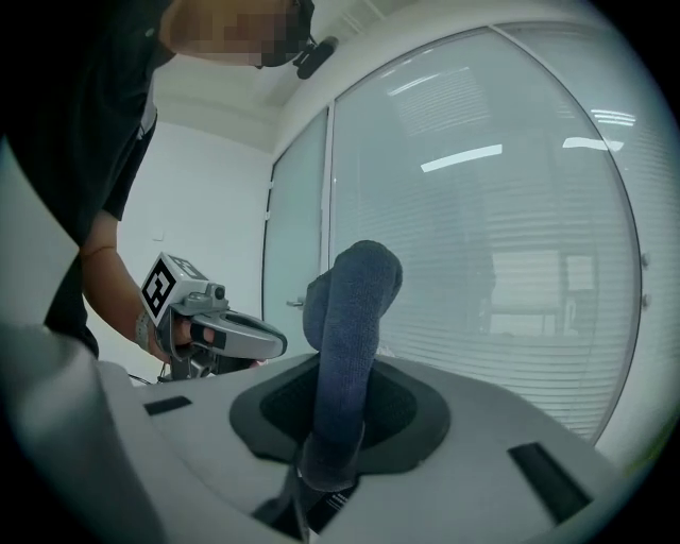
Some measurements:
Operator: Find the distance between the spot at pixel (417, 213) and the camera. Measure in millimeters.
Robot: 478mm
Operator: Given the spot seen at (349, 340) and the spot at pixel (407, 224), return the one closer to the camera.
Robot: The spot seen at (349, 340)
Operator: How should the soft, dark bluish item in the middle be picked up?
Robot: Pinch the fabric gently and lift
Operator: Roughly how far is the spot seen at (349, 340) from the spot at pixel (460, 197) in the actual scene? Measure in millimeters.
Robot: 522mm
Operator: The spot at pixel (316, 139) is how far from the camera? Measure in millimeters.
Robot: 918mm
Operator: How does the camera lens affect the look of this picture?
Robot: It gives a wide fisheye view, with curved lines and dark corners.
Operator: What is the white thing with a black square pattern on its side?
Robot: A cube with a fiducial marker
